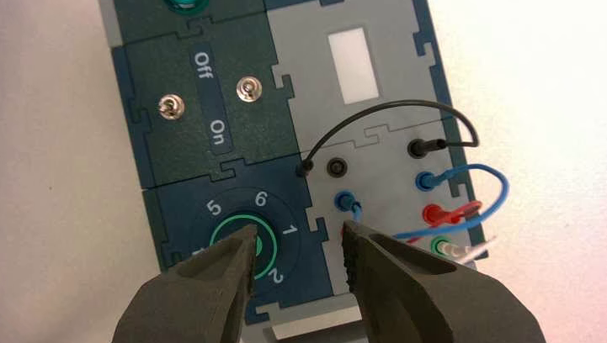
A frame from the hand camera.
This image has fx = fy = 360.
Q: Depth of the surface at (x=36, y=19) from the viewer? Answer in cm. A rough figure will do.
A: 31 cm.
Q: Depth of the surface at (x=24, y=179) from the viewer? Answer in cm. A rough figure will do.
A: 31 cm.
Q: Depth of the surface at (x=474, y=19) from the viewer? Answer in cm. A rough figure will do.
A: 34 cm.
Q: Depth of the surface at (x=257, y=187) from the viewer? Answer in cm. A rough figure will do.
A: 24 cm.
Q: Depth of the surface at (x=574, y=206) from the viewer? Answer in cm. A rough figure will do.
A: 35 cm.
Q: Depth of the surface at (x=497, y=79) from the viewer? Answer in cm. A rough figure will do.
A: 34 cm.
